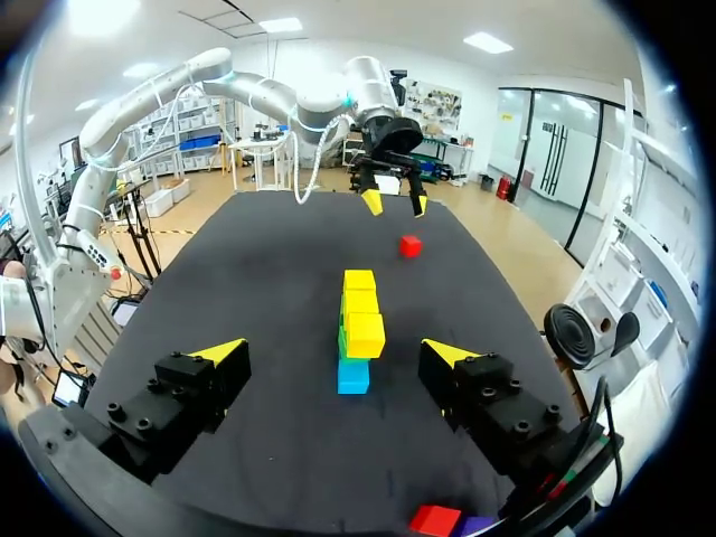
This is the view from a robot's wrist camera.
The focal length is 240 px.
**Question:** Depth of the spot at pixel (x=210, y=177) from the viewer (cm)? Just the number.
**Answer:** 341.1

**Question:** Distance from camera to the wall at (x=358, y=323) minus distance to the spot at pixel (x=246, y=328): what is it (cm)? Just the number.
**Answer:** -8.8

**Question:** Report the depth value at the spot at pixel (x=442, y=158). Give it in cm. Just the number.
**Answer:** 393.6

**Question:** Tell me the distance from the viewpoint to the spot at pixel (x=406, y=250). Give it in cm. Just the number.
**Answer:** 44.7

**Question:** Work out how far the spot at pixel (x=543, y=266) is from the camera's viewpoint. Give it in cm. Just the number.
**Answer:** 186.4

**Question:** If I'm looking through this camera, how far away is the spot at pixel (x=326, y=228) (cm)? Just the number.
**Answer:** 52.1

